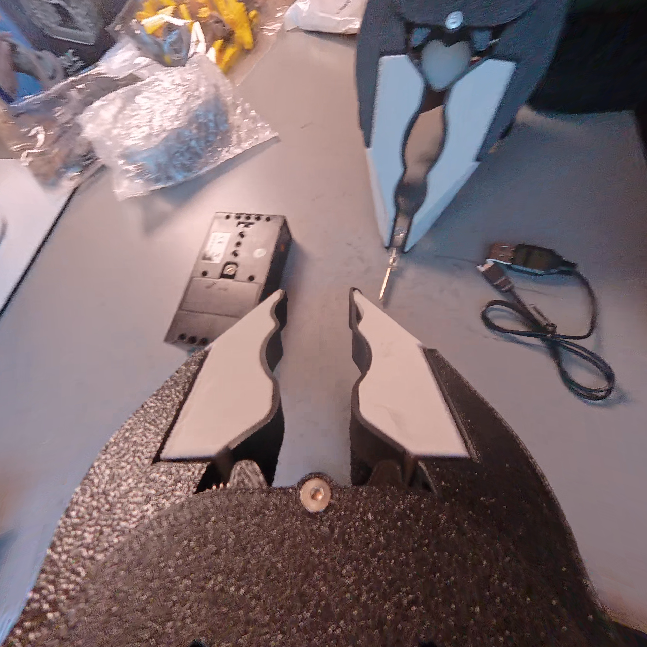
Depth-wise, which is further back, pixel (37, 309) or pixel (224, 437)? pixel (37, 309)
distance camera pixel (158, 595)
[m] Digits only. 0.040
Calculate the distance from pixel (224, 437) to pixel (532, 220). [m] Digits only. 0.238
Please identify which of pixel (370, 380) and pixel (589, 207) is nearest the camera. pixel (370, 380)
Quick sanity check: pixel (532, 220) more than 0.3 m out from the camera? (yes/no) No.
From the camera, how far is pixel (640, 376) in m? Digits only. 0.150
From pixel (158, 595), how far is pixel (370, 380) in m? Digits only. 0.062
